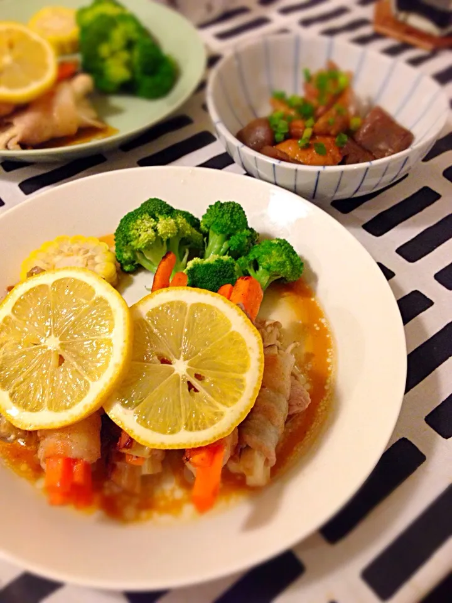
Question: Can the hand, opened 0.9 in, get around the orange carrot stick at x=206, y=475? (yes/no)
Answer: Yes

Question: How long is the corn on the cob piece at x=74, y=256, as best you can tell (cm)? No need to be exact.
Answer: 4

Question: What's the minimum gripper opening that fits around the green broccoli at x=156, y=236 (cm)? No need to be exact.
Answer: 4

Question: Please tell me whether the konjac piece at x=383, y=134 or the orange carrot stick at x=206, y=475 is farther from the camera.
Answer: konjac piece

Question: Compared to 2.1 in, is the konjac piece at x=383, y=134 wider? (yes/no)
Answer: No

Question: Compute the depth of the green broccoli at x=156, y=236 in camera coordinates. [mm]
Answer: 334

